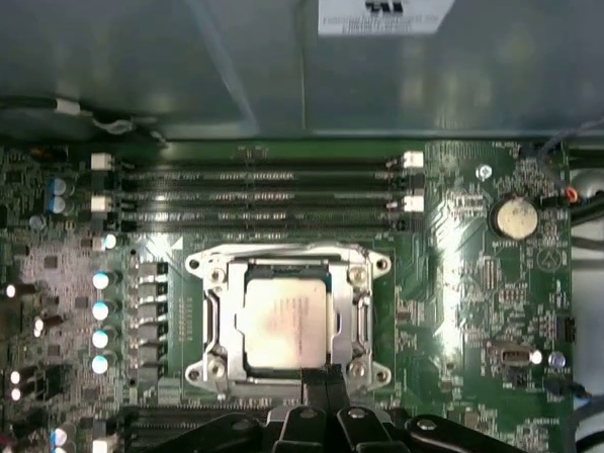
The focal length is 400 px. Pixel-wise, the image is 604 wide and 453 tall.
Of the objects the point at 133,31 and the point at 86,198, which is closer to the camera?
the point at 133,31

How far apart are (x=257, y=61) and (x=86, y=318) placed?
15.9 centimetres

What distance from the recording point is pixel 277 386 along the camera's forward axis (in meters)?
0.197

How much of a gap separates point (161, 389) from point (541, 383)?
191mm

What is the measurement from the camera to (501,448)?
0.316 feet

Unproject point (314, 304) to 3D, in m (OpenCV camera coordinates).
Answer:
(0.006, 0.038, 0.193)

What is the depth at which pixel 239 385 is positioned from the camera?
19.9 centimetres

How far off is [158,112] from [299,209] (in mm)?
79

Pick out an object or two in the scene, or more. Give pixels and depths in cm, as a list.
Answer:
- motherboard [462,275]: 20.1 cm

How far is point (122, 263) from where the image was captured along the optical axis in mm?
203

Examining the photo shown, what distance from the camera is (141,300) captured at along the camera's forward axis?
200mm

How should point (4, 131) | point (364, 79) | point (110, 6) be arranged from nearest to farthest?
1. point (110, 6)
2. point (364, 79)
3. point (4, 131)

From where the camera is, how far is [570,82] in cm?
13.9

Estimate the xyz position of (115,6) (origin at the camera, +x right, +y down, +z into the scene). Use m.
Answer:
(-0.044, -0.053, 0.095)

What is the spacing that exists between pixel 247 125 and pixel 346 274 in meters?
0.085

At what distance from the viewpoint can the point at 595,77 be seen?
13.4 centimetres

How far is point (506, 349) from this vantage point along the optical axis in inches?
7.38

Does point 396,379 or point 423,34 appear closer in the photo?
point 423,34
